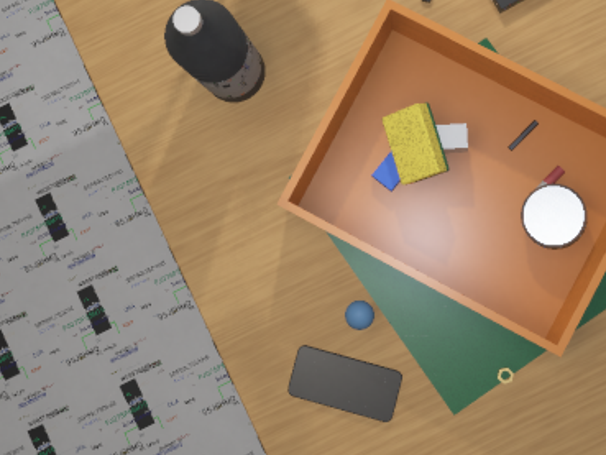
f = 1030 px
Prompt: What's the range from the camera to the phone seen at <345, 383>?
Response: Around 1.40 m.

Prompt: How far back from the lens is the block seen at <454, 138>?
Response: Around 1.34 m.

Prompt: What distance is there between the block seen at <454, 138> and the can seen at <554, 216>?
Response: Around 0.16 m.

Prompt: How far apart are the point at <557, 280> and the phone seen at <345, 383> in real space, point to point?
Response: Around 0.32 m.

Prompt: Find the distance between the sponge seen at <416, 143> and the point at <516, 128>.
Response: Around 0.16 m.

